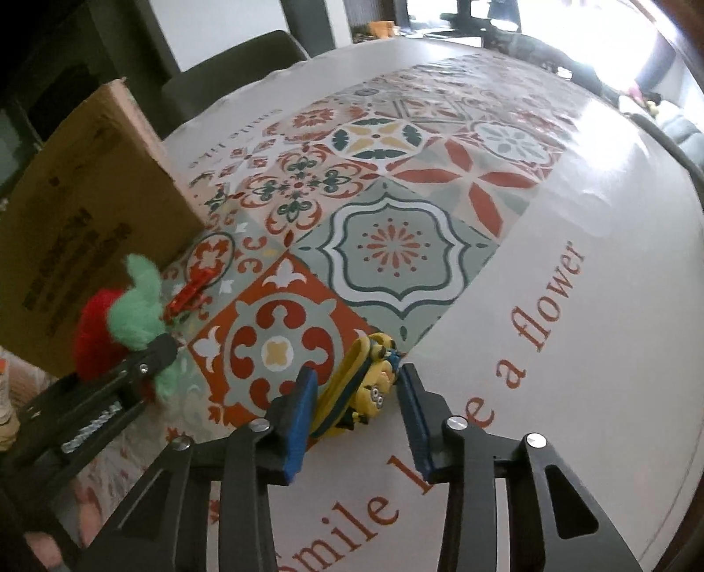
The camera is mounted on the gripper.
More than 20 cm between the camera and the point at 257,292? No.
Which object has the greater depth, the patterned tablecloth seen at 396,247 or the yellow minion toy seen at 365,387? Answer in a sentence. Between the patterned tablecloth seen at 396,247 and the yellow minion toy seen at 365,387, the object deeper in the scene is the patterned tablecloth.
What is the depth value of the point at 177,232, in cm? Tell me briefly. The depth of the point at 177,232 is 17 cm.
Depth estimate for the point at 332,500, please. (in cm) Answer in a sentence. From where the picture was taken, the point at 332,500 is about 10 cm away.
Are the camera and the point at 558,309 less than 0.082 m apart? No.
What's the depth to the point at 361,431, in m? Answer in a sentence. The distance from the camera to the point at 361,431 is 0.12 m.
